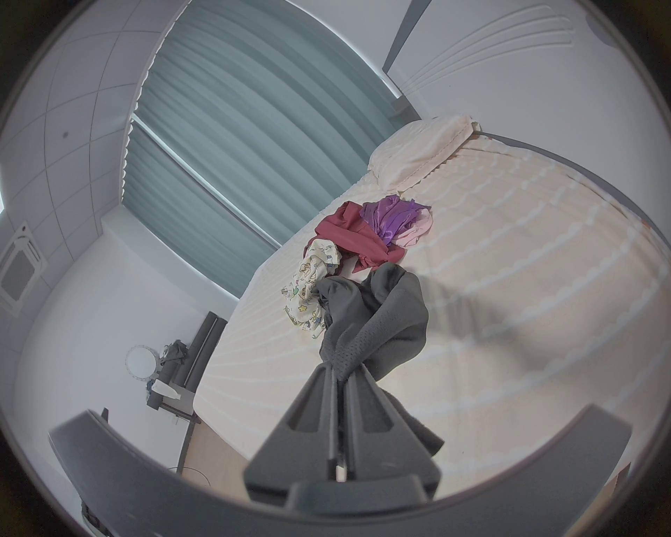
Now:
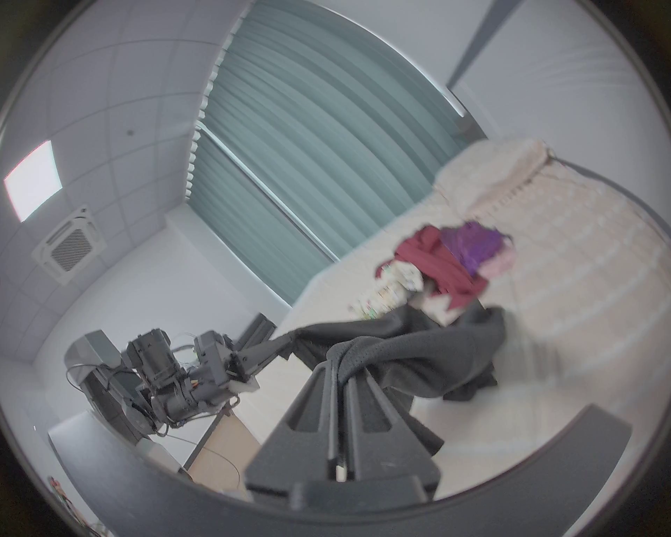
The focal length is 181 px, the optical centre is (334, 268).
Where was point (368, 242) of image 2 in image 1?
[307, 225]
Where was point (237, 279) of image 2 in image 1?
[182, 279]
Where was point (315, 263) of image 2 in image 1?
[259, 253]
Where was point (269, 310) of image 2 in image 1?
[219, 307]
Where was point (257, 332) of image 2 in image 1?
[212, 332]
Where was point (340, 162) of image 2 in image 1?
[276, 147]
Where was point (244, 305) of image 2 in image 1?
[193, 305]
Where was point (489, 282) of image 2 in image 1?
[405, 251]
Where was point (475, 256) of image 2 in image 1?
[392, 228]
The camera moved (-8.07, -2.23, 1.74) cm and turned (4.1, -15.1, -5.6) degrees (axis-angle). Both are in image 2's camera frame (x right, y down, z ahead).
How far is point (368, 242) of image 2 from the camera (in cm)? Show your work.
Match in image 1: (307, 225)
Lens distortion: small
Without the rotation = (307, 225) rotated by (-4.1, 15.1, 5.6) degrees = (359, 239)
Parallax in x = 359 - 368 = -9 px, too small to triangulate
Estimated depth ≈ 140.3 cm
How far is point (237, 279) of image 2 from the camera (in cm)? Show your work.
Match in image 1: (182, 279)
Lens distortion: too large to triangulate
Estimated depth ≈ 282.8 cm
